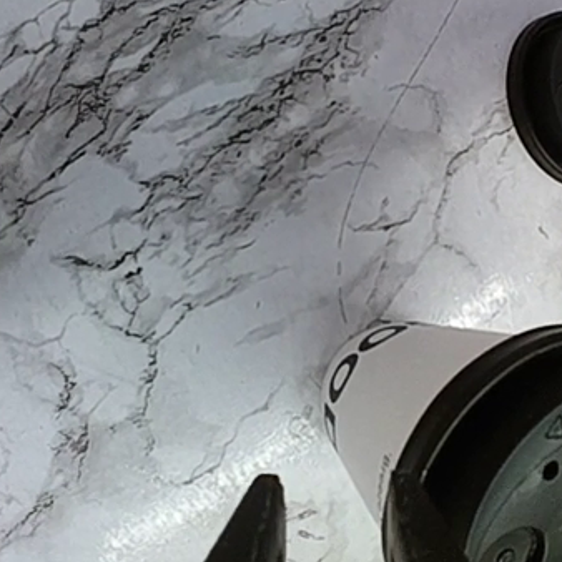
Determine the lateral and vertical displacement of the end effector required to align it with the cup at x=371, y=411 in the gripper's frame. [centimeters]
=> It's 1.0 cm right and 3.0 cm down.
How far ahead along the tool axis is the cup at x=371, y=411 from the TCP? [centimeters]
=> Looks like 5.2 cm.
